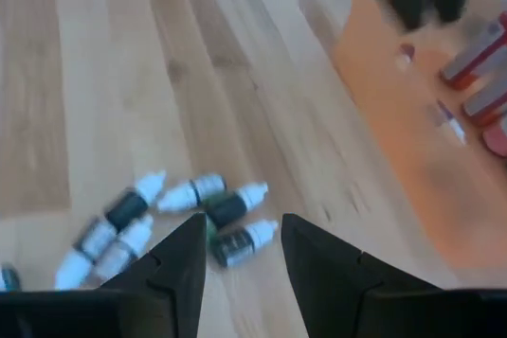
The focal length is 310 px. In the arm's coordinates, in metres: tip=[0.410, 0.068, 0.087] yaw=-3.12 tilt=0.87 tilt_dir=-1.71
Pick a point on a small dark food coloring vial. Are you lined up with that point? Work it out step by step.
Small dark food coloring vial: pixel (238, 244)
Where the gripper would land if lowered vertically: (202, 276)
Error right in the image ≈ 0.020 m
Error up in the image ≈ 0.017 m
Image right, in the arm's axes = (cos(yaw), sin(yaw)) = (cos(-3.12), sin(-3.12)) = (-1.000, -0.022)
Image up, in the arm's axes = (-sin(yaw), cos(yaw)) = (0.022, -1.000)
Move = error right × image right + error up × image up = 0.020 × (-1.000, -0.022) + 0.017 × (0.022, -1.000) = (-0.020, -0.017) m
New position = tip + move = (0.410, 0.068) + (-0.020, -0.017) = (0.390, 0.051) m
Distance to move = √((-0.020)² + (-0.017)²) = 0.026 m
Lined up (within 0.02 m)? 0.026 ≥ 0.02, so no
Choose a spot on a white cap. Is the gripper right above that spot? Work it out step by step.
White cap: pixel (253, 192)
Where the gripper would land if lowered vertically: (202, 276)
Error right in the image ≈ 0.033 m
Error up in the image ≈ 0.055 m
Image right, in the arm's axes = (cos(yaw), sin(yaw)) = (cos(-3.12), sin(-3.12)) = (-1.000, -0.022)
Image up, in the arm's axes = (-sin(yaw), cos(yaw)) = (0.022, -1.000)
Move = error right × image right + error up × image up = 0.033 × (-1.000, -0.022) + 0.055 × (0.022, -1.000) = (-0.032, -0.056) m
New position = tip + move = (0.410, 0.068) + (-0.032, -0.056) = (0.378, 0.012) m
Distance to move = √((-0.032)² + (-0.056)²) = 0.064 m
Lined up (within 0.02 m)? 0.064 ≥ 0.02, so no
